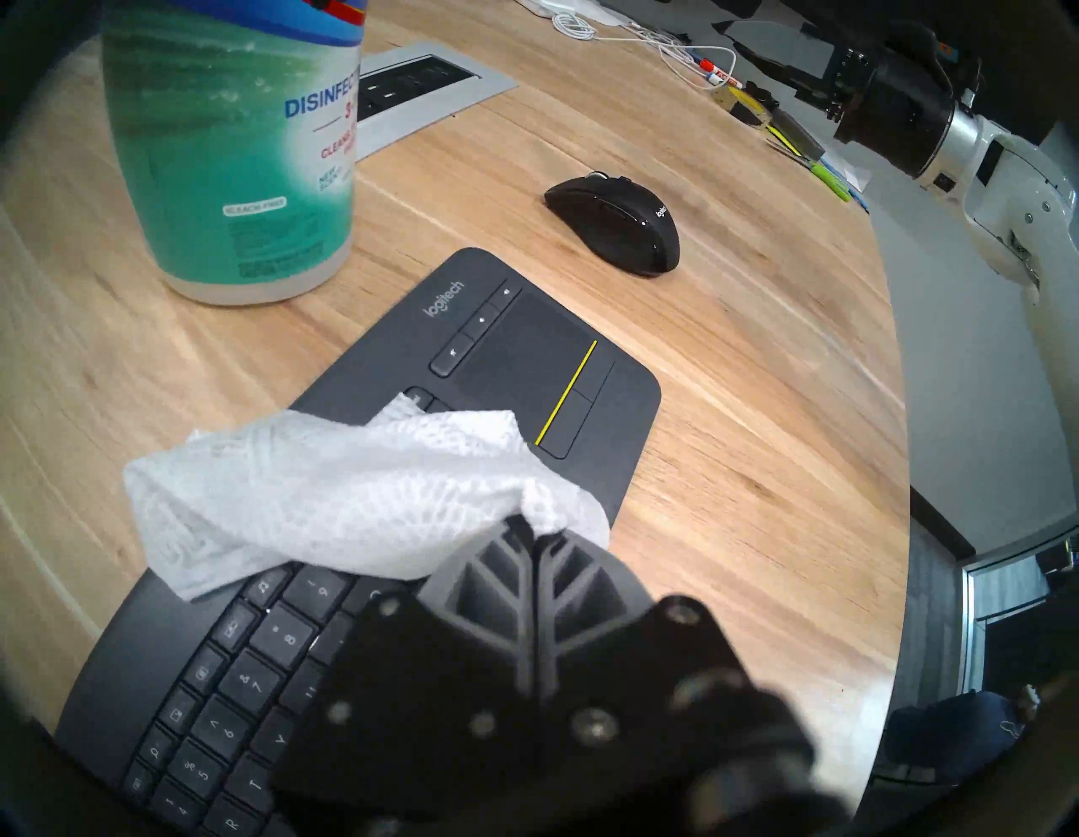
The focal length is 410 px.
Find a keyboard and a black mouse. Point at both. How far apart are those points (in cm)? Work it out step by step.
Keyboard: pixel (215, 739), depth ≈ 9.5 cm
Black mouse: pixel (616, 216), depth ≈ 26.6 cm
Offset in the image plane ≈ 27.7 cm
Depth offset = 26.6 - 9.5 = 17.1 cm
Total distance = sqrt(offset in the image plane^2 + depth offset^2) = sqrt(27.7^2 + 17.1^2) = 32.6 cm
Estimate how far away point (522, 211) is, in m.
0.282
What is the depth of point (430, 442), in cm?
14.7
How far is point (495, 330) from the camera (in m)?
0.202
